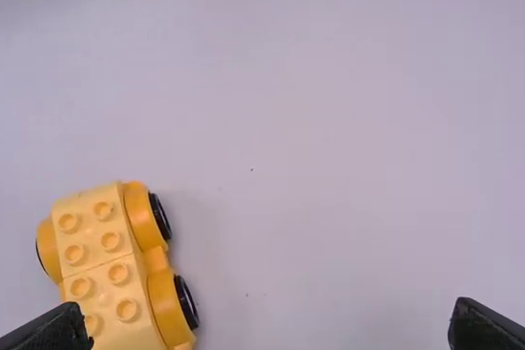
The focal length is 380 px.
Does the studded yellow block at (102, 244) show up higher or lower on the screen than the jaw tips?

In the camera image, the studded yellow block at (102, 244) appears higher than the jaw tips.

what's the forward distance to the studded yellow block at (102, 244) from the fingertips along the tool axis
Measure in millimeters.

Approx. 66 mm.

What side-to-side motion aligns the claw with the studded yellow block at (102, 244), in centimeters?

Close to 7.3 cm left.

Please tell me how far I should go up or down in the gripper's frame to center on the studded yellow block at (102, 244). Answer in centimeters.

Go 2.3 cm down.

